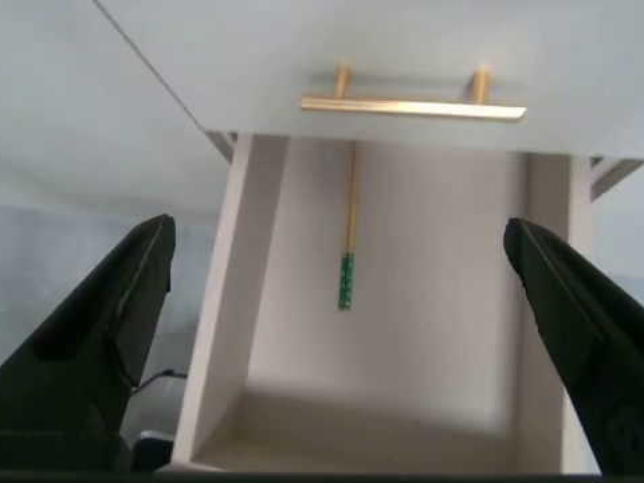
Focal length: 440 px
- Which is the more distant of the point at (x=302, y=430) and the point at (x=40, y=27)?
- the point at (x=302, y=430)
- Of the point at (x=409, y=184) and the point at (x=91, y=51), which one is farther from the camera?
- the point at (x=409, y=184)
- the point at (x=314, y=93) further than 9.3 in from cam
- yes
- What depth would a depth sensor at the camera report for the point at (x=302, y=164)? Report lengths in inches.
- 24.3 in
